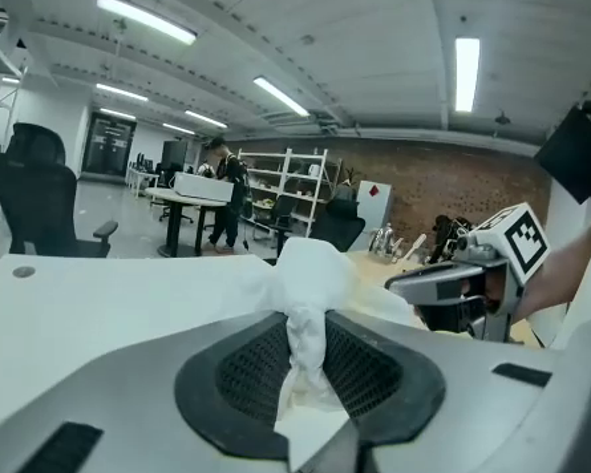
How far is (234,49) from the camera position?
202.1 cm

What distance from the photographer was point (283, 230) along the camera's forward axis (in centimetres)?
169.5

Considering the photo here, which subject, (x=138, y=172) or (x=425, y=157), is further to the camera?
(x=138, y=172)

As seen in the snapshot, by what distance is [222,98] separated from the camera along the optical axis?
3.376 metres

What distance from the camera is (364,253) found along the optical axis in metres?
1.318

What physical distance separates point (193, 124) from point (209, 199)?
4.216 meters

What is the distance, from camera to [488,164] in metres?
2.428

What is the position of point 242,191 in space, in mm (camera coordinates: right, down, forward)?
(-707, -582, 2567)

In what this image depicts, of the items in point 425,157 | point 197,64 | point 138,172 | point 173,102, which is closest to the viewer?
point 197,64

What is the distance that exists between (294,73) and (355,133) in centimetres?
176.7

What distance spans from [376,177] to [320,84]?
6.569ft

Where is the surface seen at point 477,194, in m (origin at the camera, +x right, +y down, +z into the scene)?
(3.054, -0.633, 2.598)

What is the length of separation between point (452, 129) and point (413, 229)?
78.13 inches

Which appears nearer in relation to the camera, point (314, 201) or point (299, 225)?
point (314, 201)

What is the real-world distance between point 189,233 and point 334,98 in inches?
136.00

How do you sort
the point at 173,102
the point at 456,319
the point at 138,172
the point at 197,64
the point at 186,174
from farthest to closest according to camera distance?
the point at 138,172, the point at 173,102, the point at 197,64, the point at 186,174, the point at 456,319

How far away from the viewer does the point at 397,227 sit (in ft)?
11.337

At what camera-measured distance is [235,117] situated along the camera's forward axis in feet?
14.877

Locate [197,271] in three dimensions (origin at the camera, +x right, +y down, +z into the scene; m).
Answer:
(-0.280, 0.104, 0.546)

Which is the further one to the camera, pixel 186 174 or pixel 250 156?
pixel 250 156

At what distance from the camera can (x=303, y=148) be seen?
14.714ft

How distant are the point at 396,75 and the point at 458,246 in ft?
9.618

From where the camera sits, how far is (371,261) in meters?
1.145
